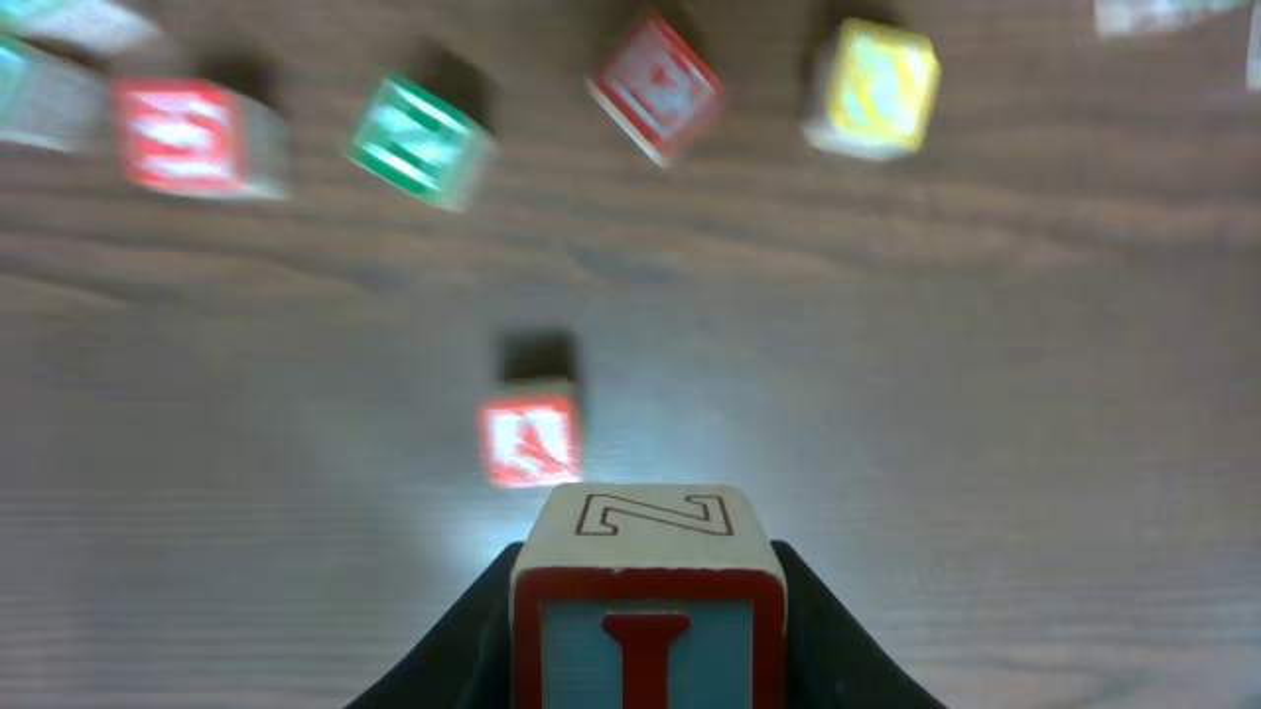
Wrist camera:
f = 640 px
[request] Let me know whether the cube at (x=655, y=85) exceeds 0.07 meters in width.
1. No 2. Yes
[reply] 1
